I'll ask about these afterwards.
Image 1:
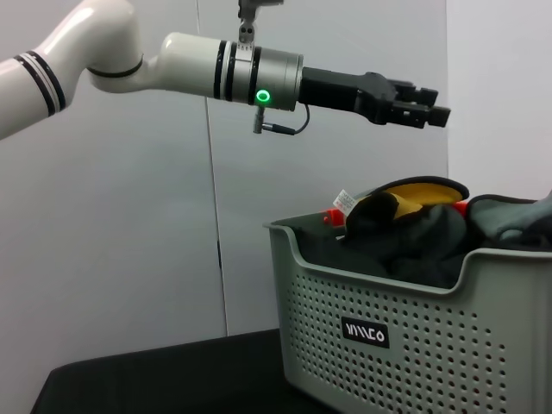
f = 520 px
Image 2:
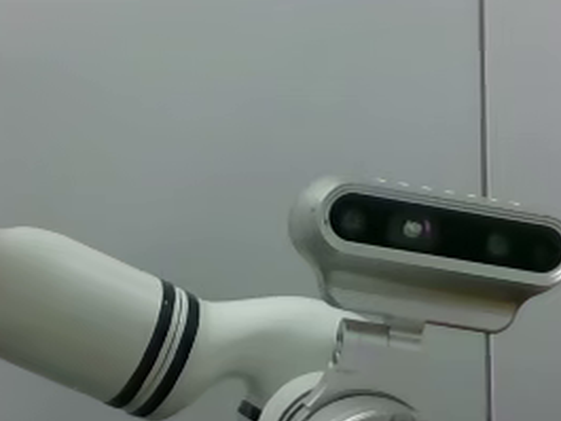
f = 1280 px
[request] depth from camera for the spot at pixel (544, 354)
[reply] 79.4 cm
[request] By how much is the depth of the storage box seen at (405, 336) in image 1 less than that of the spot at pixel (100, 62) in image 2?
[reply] 32.7 cm
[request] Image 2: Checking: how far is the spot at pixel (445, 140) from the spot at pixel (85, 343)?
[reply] 37.6 cm
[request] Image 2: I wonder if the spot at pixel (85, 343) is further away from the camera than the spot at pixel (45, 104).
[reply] no
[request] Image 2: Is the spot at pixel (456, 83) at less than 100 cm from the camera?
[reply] yes
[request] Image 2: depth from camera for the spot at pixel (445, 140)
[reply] 78.5 cm
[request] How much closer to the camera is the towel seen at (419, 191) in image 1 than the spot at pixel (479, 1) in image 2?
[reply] 15.6 cm
